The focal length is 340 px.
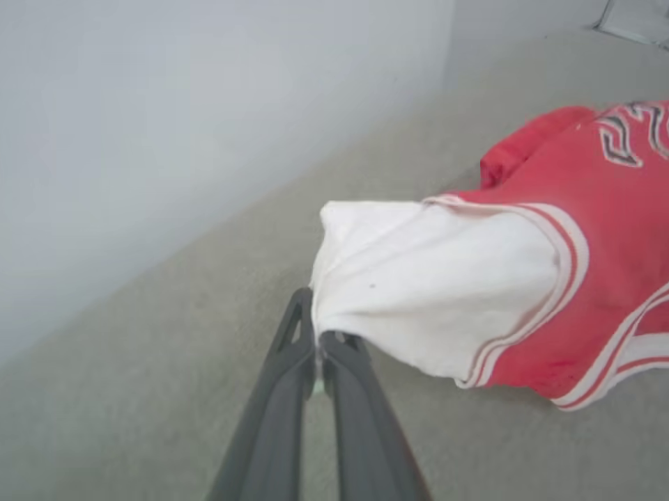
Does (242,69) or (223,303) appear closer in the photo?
(223,303)

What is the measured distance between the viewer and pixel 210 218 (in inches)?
17.85

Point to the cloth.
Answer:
(380, 283)

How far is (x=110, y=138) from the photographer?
324mm

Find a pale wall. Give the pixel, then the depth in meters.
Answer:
(88, 138), 0.311 meters

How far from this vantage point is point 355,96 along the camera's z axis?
476 millimetres

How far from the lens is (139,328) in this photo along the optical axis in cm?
27.5

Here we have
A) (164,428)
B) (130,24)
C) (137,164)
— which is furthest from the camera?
(137,164)

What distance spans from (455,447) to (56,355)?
12.18 inches

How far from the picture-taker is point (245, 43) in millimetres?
345

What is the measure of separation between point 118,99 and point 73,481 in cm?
31.1

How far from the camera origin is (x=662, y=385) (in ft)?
0.680

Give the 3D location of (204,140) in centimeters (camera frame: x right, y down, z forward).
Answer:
(-15.0, -12.8, 38.4)

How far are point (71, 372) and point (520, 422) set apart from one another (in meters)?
0.319

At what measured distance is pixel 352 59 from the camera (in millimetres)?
437

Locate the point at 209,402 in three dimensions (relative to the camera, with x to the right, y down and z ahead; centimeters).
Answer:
(-8.4, 10.2, 22.6)

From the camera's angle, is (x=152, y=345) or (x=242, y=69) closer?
(x=152, y=345)

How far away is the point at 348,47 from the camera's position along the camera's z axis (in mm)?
421

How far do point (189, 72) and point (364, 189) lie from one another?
0.699ft
